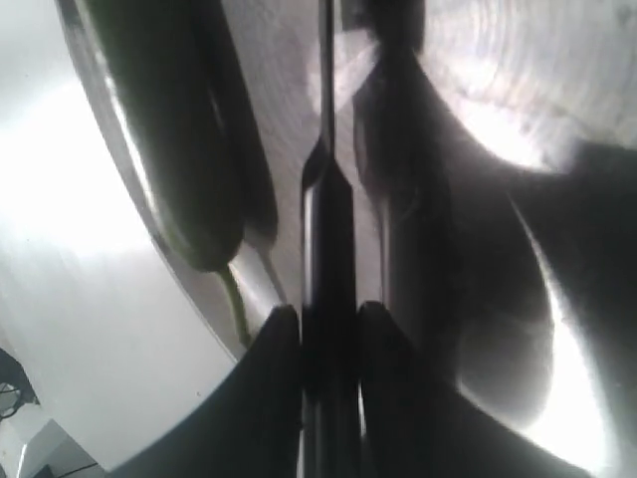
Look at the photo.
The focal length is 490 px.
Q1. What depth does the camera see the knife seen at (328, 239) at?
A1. 104 mm

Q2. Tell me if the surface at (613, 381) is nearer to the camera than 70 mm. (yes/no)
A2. no

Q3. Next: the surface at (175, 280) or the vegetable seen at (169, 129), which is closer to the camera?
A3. the vegetable seen at (169, 129)

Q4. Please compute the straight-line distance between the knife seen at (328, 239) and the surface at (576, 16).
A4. 60 mm

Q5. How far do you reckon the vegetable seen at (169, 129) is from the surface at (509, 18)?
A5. 103 mm

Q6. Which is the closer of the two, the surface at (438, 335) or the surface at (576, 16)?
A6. the surface at (576, 16)

